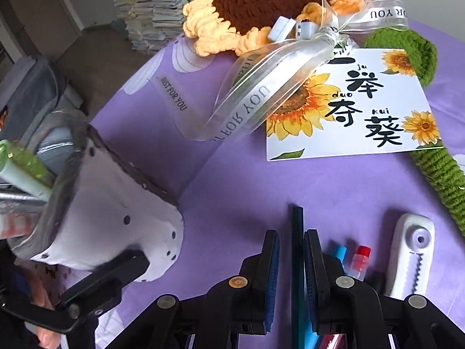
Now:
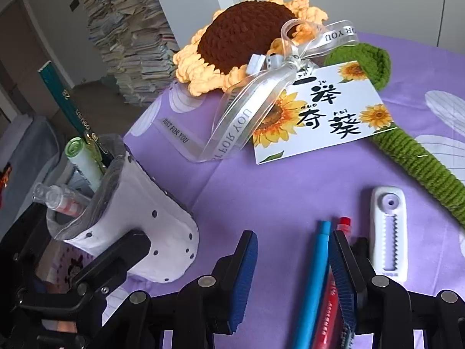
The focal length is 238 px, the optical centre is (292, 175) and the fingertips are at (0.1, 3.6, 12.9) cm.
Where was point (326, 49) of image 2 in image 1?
[369, 28]
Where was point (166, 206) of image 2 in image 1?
[144, 202]
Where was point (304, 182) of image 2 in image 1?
[324, 193]
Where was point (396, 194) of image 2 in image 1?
[428, 229]
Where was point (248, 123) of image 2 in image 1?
[264, 104]
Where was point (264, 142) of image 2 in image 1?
[281, 132]
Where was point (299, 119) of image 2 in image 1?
[329, 110]
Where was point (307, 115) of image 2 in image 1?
[339, 107]
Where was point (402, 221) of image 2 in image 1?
[428, 262]
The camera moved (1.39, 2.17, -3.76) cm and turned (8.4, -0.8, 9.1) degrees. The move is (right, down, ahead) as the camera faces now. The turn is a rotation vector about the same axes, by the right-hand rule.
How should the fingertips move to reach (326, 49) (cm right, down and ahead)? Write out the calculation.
Match in image 1: (369, 28)
Lens distortion: too large to triangulate
Depth by eye ≈ 21.7 cm
Right of the camera ≈ 3.5 cm
Down from the camera ≈ -12.9 cm
From the fingertips = (right, down, depth) - fingertips = (3.5, -12.9, 21.7) - (0.1, 3.6, 12.9) = (3.4, -16.5, 8.8) cm
Is that point where the fingertips would close? no
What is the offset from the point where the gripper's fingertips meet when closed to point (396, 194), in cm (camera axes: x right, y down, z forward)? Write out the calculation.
Match in image 1: (428, 229)
Lens distortion: too large to triangulate
Depth by eye ≈ 15.1 cm
Right of the camera ≈ 7.1 cm
Down from the camera ≈ 1.3 cm
From the fingertips = (right, down, depth) - fingertips = (7.1, 1.3, 15.1) - (0.1, 3.6, 12.9) = (7.0, -2.3, 2.2) cm
Is that point where the fingertips would close? no
